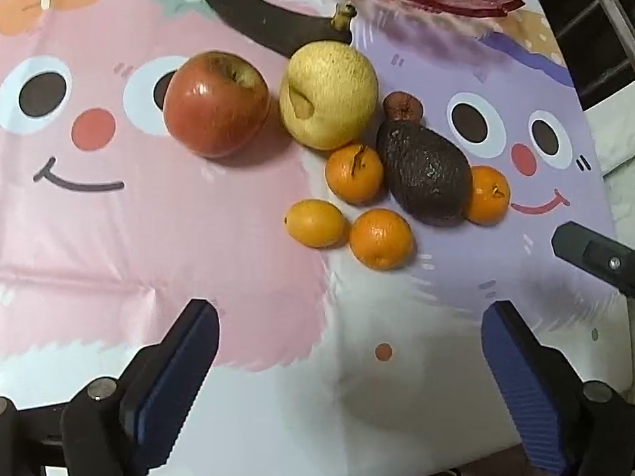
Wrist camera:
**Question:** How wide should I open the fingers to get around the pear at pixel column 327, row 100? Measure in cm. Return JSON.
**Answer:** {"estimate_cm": 6.3}

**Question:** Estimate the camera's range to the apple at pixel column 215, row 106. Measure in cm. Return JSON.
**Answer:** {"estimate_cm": 22.8}

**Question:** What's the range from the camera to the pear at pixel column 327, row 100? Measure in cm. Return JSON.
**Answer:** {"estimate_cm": 24.2}

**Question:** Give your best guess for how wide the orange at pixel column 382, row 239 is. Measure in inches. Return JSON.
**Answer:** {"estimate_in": 1.6}

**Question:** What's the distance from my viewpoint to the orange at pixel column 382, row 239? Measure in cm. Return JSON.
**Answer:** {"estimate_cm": 25.8}

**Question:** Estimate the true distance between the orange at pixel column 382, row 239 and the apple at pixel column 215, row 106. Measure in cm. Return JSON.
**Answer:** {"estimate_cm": 13.0}

